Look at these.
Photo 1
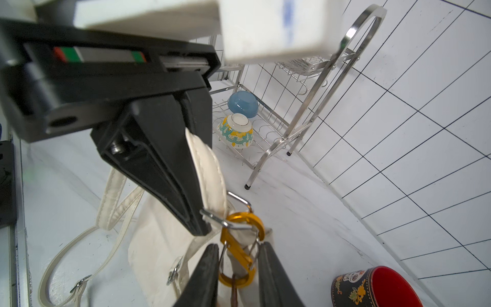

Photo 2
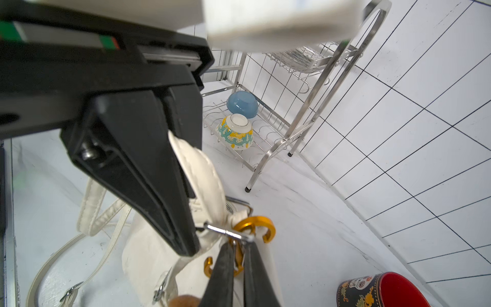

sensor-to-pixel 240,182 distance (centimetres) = 48.9
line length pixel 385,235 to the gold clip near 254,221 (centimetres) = 61.2
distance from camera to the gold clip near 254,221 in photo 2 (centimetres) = 10.8
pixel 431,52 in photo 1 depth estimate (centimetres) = 36.0
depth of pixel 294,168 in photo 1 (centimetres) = 58.7
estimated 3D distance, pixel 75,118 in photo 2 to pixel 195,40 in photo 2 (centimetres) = 6.8
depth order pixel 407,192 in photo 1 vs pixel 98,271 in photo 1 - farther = pixel 407,192 in photo 1
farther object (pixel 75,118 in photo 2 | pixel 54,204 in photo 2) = pixel 54,204 in photo 2
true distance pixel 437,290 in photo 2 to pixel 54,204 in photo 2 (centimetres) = 90.8
